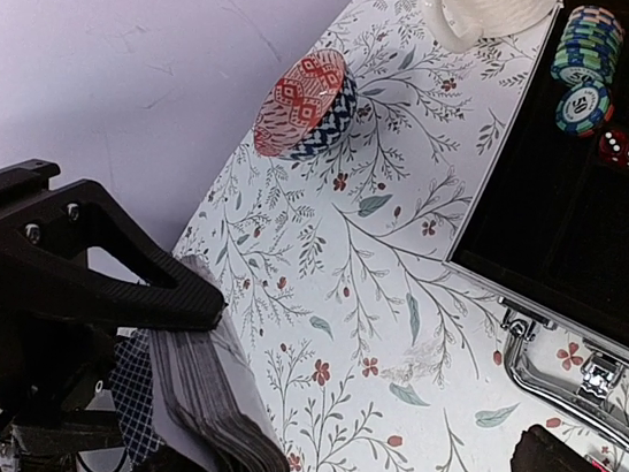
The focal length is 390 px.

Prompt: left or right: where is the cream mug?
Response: Right

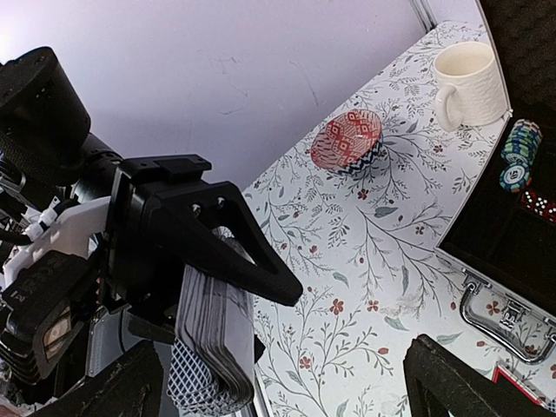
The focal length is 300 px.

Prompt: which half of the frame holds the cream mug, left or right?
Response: Right

